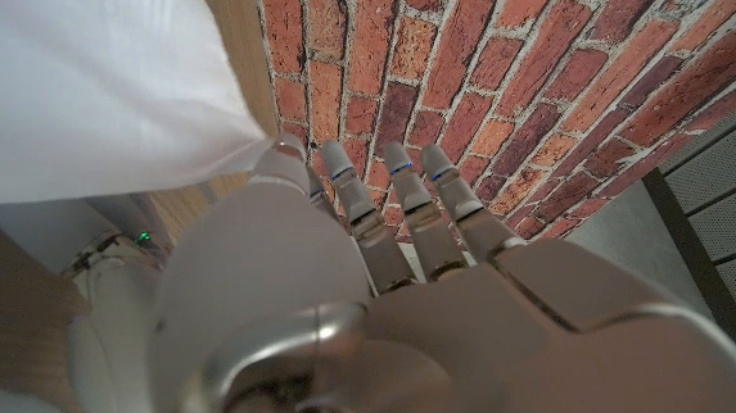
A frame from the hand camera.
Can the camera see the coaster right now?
no
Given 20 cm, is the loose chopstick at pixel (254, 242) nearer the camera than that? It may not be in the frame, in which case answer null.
null
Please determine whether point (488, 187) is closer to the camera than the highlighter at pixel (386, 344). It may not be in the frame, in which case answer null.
null
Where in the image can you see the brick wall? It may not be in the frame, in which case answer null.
(534, 80)
